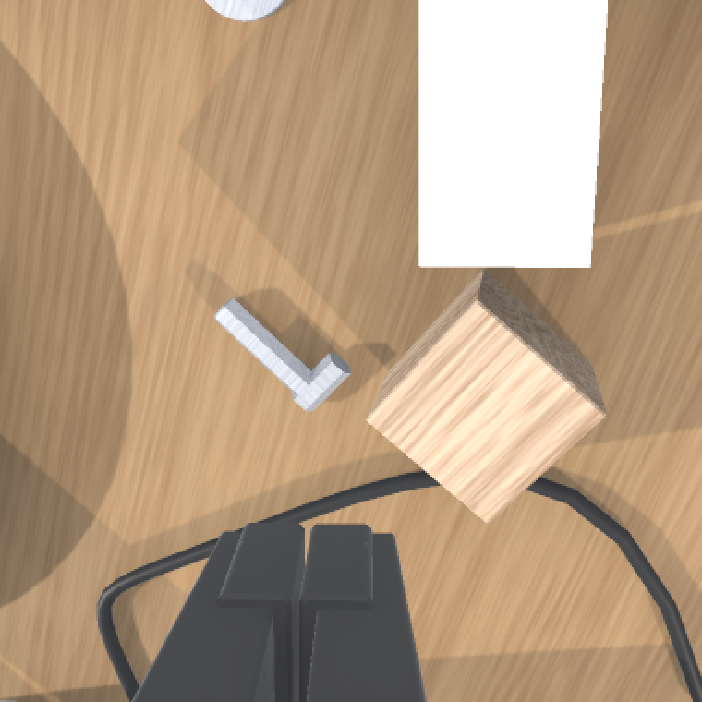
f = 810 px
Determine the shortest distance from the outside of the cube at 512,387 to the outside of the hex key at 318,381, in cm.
approximately 0.9 centimeters

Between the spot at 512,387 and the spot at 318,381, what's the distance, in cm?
approximately 5.7 centimeters

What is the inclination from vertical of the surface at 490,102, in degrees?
approximately 90°

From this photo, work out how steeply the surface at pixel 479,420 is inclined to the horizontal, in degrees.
approximately 0°

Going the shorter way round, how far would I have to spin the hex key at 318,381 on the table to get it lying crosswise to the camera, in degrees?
approximately 42°

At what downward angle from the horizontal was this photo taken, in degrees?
approximately 71°

